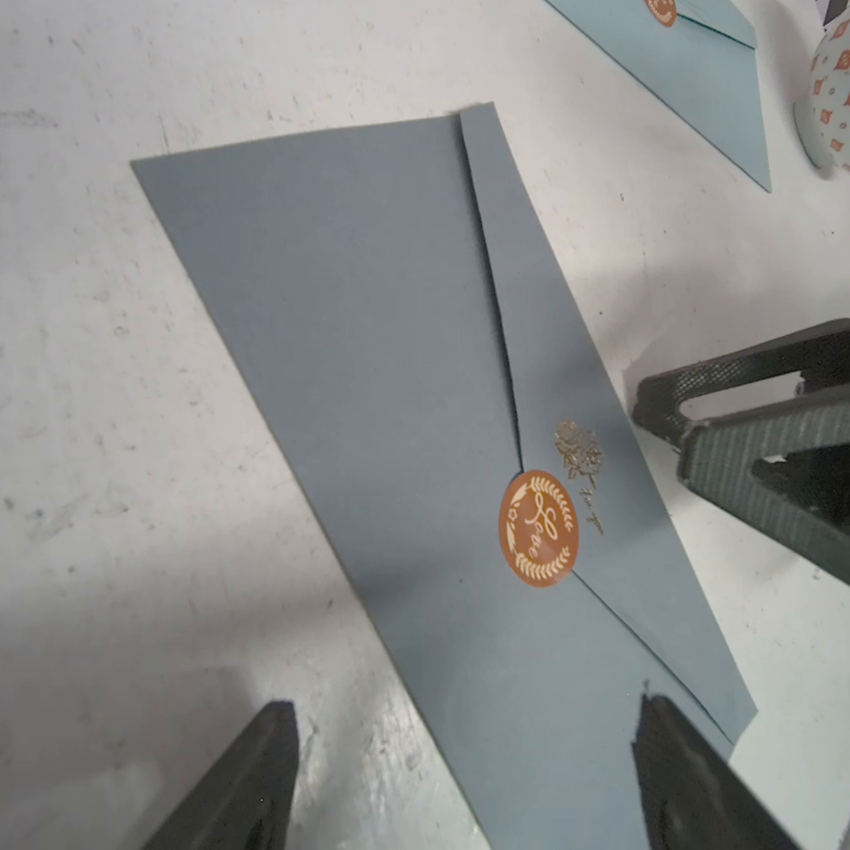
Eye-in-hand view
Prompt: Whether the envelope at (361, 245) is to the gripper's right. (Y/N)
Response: N.

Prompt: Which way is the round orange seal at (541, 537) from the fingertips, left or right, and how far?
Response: Right: 2.8 centimetres.

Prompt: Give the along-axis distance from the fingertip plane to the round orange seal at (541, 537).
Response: 5.9 centimetres.

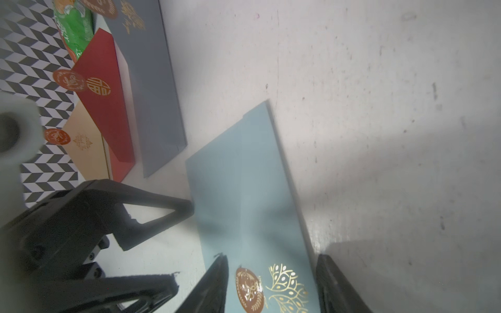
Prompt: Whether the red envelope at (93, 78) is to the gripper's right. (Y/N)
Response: N.

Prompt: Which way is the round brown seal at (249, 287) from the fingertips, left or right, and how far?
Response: Left: 1.0 centimetres.

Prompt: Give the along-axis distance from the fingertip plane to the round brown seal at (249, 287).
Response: 1.2 centimetres.

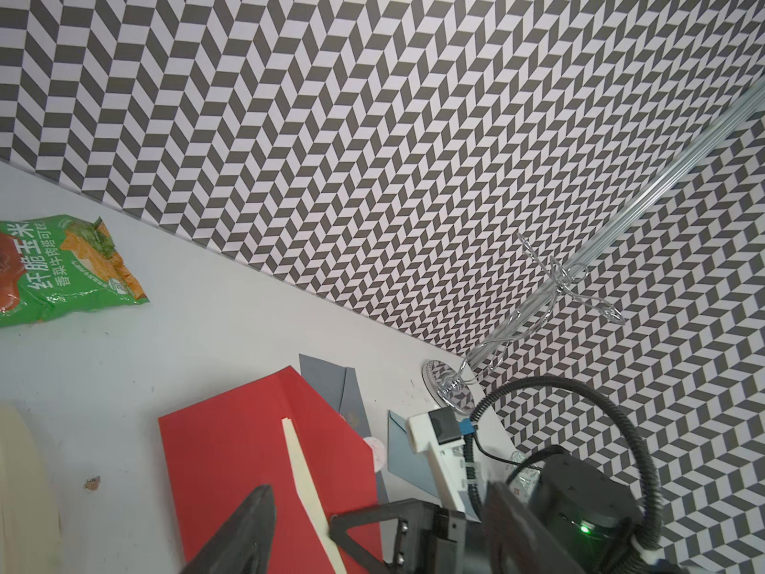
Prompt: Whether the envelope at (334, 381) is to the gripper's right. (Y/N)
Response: N.

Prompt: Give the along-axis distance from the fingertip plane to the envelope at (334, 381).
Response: 36.2 centimetres.

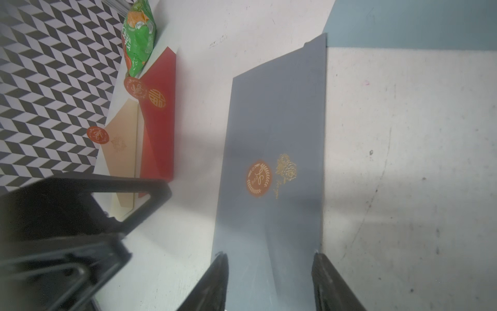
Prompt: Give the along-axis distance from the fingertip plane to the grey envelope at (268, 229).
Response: 3.9 centimetres.

